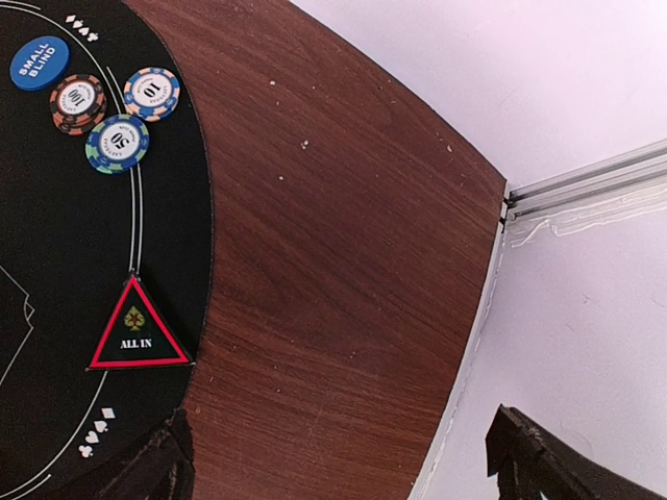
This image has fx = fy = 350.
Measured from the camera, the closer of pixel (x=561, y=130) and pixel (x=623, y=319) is pixel (x=623, y=319).
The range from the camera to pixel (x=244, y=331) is 22.0 cm.
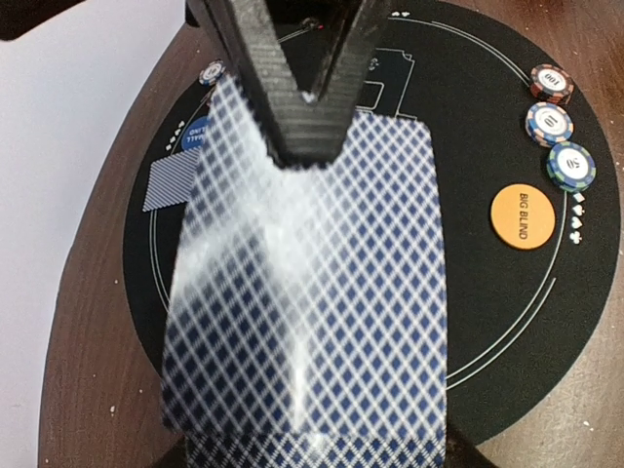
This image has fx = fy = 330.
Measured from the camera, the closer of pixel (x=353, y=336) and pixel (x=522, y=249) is pixel (x=353, y=336).
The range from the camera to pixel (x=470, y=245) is 21.0 cm.
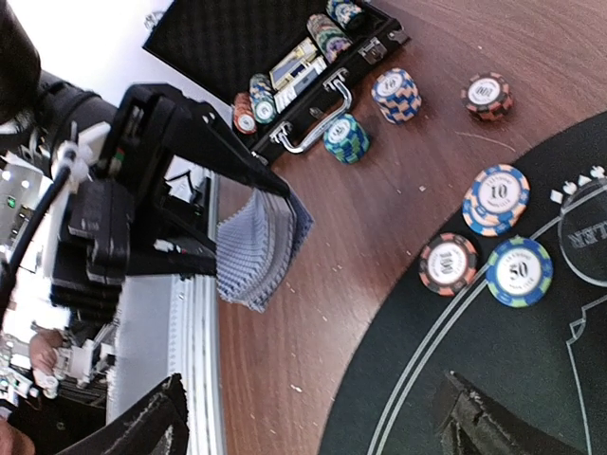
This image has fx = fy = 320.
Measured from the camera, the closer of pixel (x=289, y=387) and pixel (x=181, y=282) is pixel (x=289, y=387).
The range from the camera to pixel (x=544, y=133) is 17.3 cm.
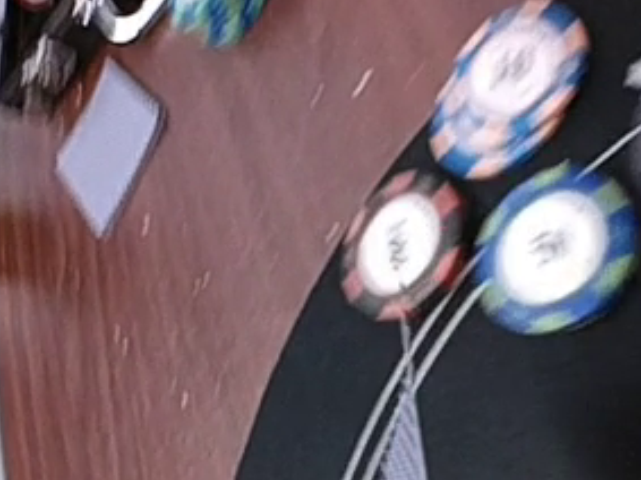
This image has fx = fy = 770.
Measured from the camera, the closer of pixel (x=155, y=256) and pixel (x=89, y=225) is pixel (x=155, y=256).
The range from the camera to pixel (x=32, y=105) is 44.5 cm.
